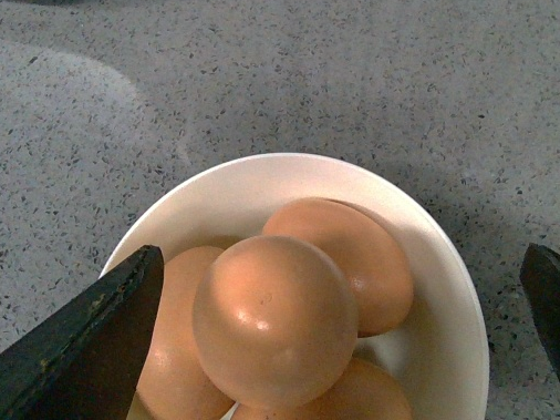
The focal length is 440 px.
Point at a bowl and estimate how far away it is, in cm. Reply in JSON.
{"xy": [238, 198], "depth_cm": 15.8}
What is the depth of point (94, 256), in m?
0.191
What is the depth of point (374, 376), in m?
0.129
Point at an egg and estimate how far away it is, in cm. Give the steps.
Pixel: (275, 309)
Edges: (193, 321), (356, 321)
Apparent size = 356 - 193 = 163 px
Real size ~ 3.8 cm
Depth = focal length * real size / apparent size = 440 * 3.8 / 163 = 10.3 cm
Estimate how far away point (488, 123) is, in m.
0.215
